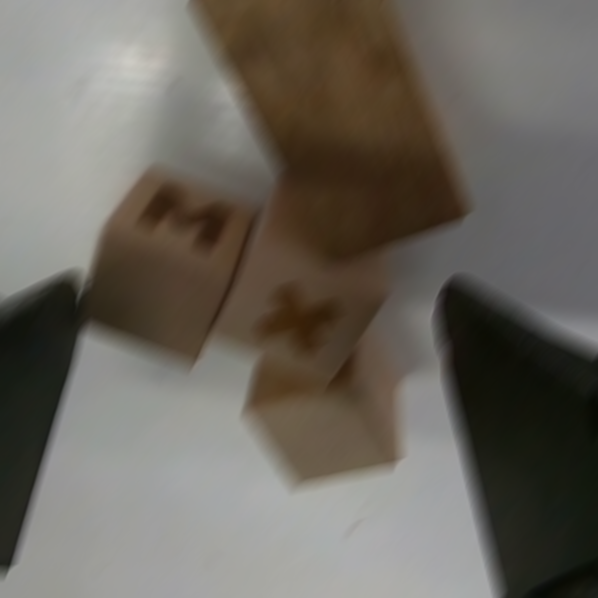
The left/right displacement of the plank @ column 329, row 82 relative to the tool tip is 1.4 cm to the right.
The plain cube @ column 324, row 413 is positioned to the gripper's right.
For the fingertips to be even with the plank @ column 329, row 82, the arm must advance 0.7 cm.
